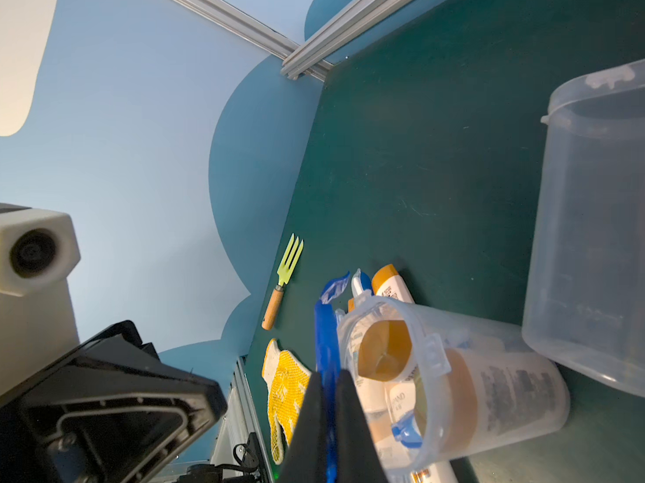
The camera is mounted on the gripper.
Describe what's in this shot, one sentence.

A gripper reaches toward a translucent tub with orange and white items in it on a dark green surface, with a small fork, a yellow patterned glove and another clear container nearby.

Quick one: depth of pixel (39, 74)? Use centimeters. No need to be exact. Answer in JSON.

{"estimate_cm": 50}

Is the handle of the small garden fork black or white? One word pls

Brown

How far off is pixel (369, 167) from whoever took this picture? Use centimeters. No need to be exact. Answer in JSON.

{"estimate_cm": 44}

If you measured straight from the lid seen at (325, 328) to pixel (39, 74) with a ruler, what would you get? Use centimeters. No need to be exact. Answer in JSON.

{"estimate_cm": 70}

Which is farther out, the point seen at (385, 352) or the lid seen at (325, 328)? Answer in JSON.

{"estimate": "point seen at (385, 352)"}

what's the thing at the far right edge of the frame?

a clear plastic container

